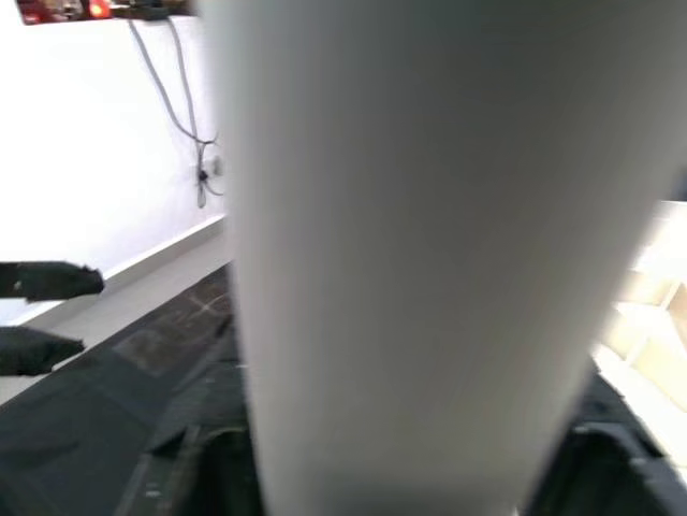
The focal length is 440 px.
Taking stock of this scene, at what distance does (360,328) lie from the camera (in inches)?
2.01

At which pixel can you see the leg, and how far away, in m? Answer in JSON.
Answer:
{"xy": [428, 258], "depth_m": 0.046}

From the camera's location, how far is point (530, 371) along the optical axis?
53mm

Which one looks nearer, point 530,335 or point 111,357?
point 530,335

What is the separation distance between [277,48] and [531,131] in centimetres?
2.5

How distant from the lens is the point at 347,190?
4.4cm

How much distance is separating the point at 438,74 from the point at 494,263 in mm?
20

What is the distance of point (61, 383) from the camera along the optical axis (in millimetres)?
301

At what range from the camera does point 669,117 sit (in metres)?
0.040

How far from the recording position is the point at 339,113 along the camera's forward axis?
0.041m

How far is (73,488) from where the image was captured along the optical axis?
0.241 m

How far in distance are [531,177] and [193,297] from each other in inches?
15.25

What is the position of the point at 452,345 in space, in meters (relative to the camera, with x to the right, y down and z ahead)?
(0.013, 0.011, 0.051)

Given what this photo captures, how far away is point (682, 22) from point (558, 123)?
12 millimetres

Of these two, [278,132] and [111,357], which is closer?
[278,132]

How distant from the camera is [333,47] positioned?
0.040m

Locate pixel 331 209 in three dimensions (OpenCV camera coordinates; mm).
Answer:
(-1, -5, 46)

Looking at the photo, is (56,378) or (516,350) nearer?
(516,350)
